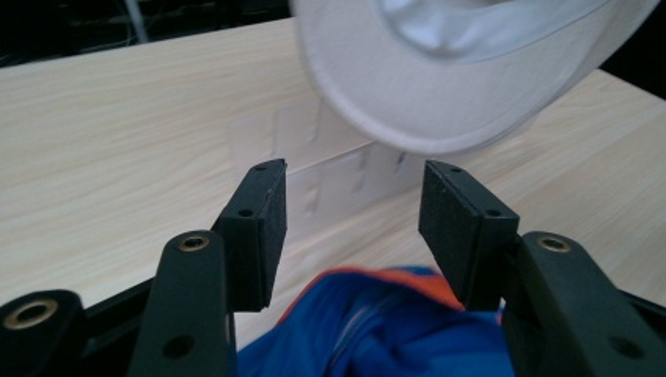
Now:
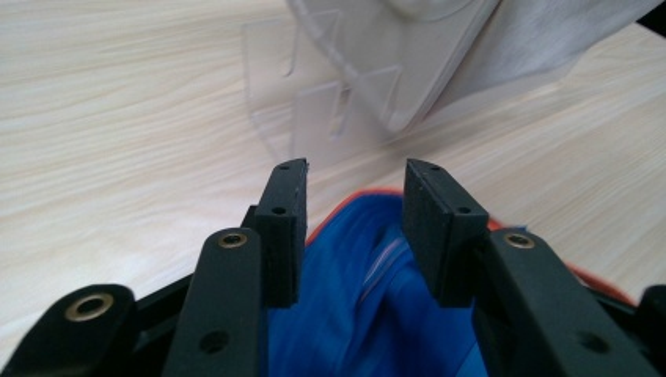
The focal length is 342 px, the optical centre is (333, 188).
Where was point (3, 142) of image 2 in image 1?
[28, 234]
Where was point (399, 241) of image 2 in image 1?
[365, 308]
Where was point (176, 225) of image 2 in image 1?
hidden
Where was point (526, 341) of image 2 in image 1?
on the gripper
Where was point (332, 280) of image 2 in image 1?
[302, 352]
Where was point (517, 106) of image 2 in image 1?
[483, 161]
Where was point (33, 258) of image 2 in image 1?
hidden
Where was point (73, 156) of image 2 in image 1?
[86, 242]
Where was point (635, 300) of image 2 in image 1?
hidden
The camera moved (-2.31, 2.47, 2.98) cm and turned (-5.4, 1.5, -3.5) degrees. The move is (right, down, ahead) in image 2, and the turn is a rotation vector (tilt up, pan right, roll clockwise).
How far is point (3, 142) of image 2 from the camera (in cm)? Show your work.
Same point in image 1: (28, 234)
Lens distortion: small
With the camera's turn undone = (28, 234) rotated by (5.4, -1.5, 3.5) degrees = (12, 183)
Parallax in y = 183 - 142 = 41 px
Pixels from centre = 183 - 188 = -5 px
Depth = (focal length * move down - pixels from centre * move ahead) / parallax = (342 * 2.47 - (-5) * 2.98) / 41 = (844.74 - (-14.9)) / 41 = 859.64 / 41 = 21.0 cm
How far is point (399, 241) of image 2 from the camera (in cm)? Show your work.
Same point in image 1: (365, 308)
Lens distortion: small
With the camera's turn undone = (365, 308) rotated by (5.4, -1.5, 3.5) degrees = (349, 274)
Parallax in x = 349 - 399 = -50 px
Pixels from centre = 349 - 333 = 16 px
Depth = (focal length * move right - pixels from centre * move ahead) / parallax = (342 * (-2.31) - 16 * 2.98) / (-50) = (-790.02 - 47.68) / (-50) = -837.7 / (-50) = 16.8 cm
